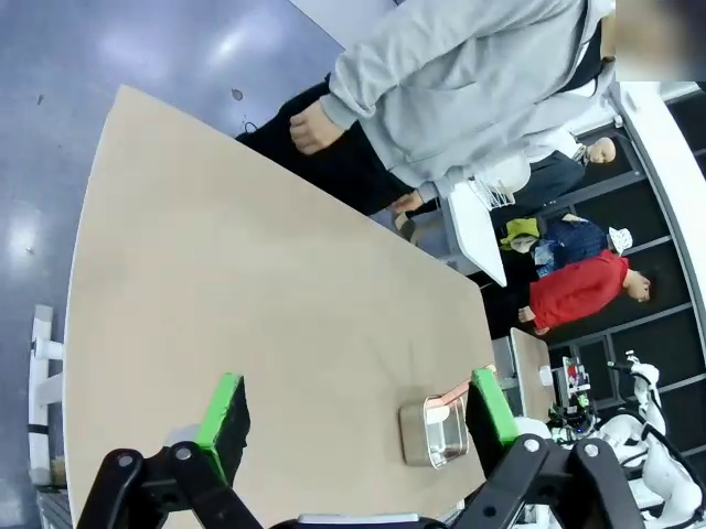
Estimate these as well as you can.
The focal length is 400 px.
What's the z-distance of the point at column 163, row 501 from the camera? ~8.7 cm
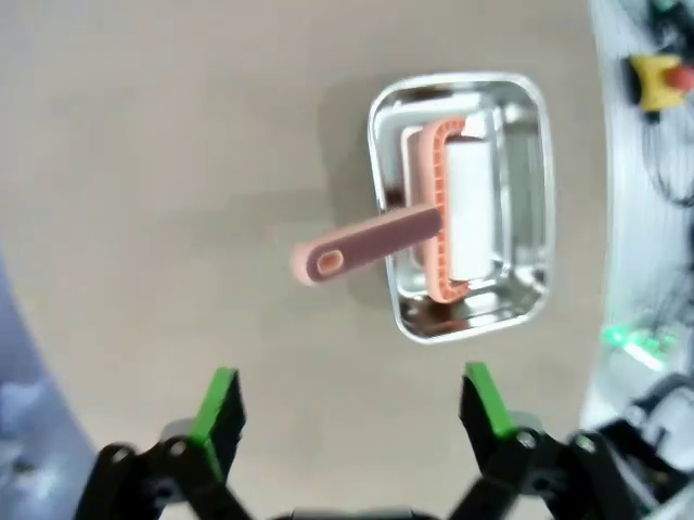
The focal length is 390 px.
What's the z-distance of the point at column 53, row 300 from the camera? ~29.3 cm
